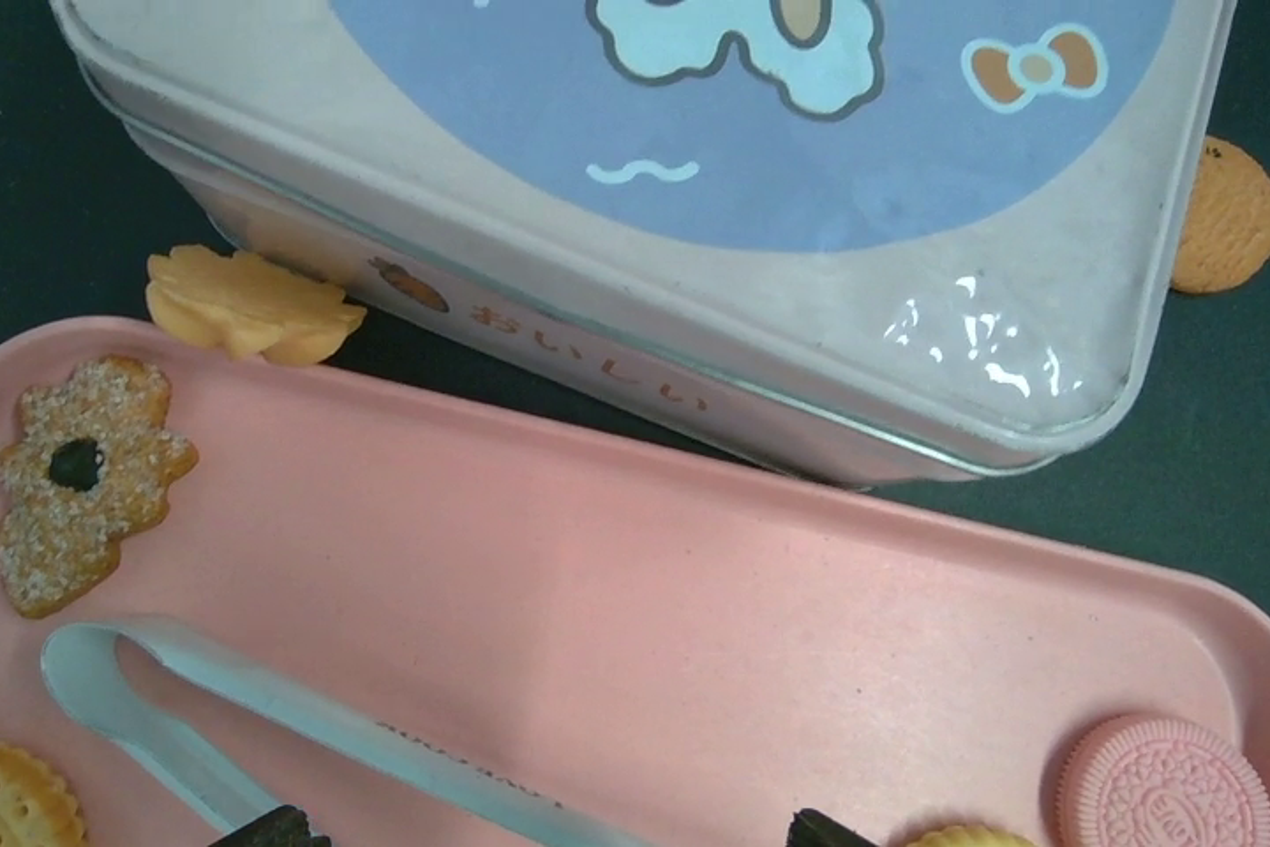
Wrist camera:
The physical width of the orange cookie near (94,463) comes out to 3.8 cm.
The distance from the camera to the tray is 17.0 cm.
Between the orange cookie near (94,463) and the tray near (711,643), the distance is 13.9 cm.
